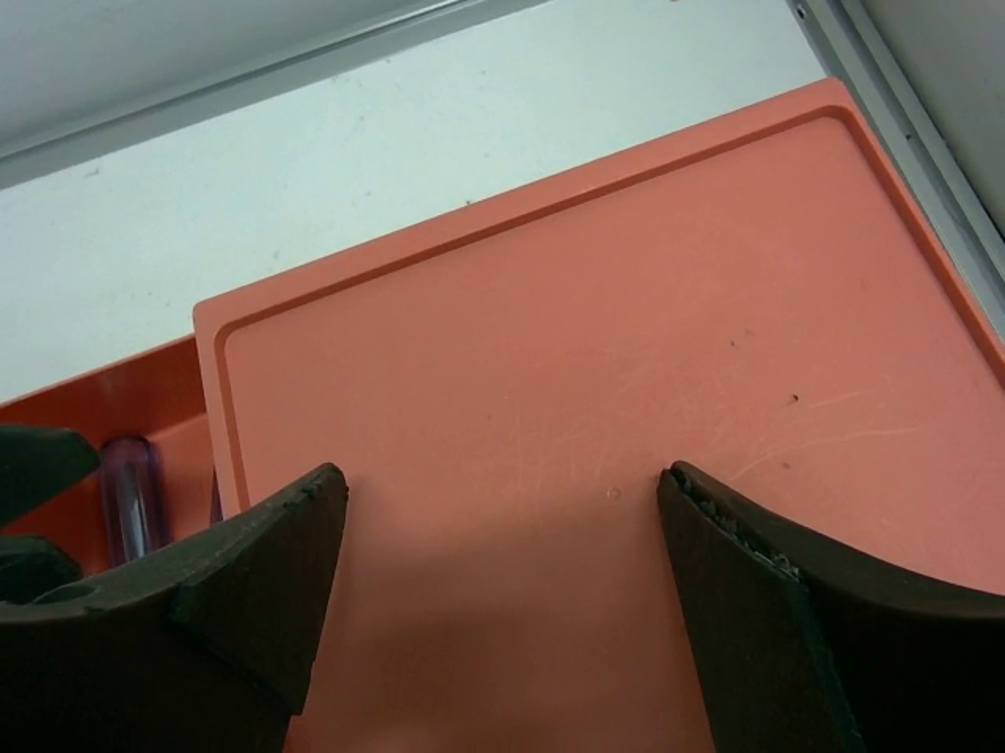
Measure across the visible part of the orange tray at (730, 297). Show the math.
Physical span ~ 13.1 cm
Edge pixels: (523, 189), (693, 670)
Apparent span = sqrt((693 - 523)**2 + (670 - 189)**2) = 510 px
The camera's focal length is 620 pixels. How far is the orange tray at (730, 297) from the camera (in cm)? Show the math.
Depth = focal length * physical span / apparent span = 620 * 13.1 / 510 = 15.9 cm
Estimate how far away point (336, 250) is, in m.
0.350
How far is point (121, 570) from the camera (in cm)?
8.4
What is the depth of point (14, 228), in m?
0.390
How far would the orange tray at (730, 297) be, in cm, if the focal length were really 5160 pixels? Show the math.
Depth = focal length * physical span / apparent span = 5160 * 13.1 / 510 = 132.5 cm
